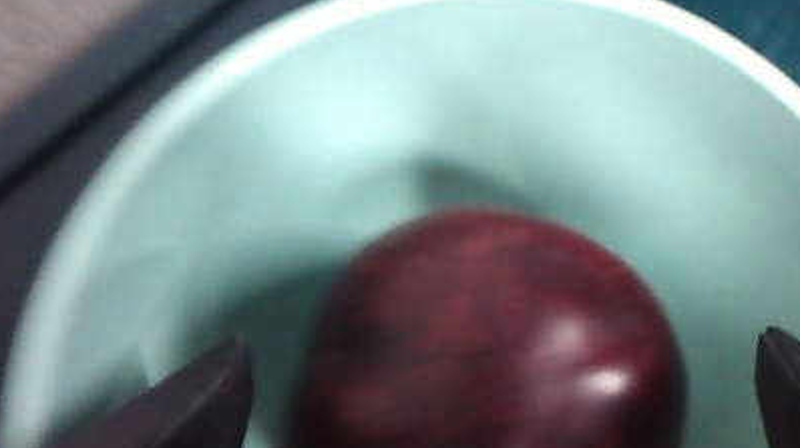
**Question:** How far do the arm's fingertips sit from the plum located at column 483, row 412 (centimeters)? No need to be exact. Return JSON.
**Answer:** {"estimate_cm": 1}

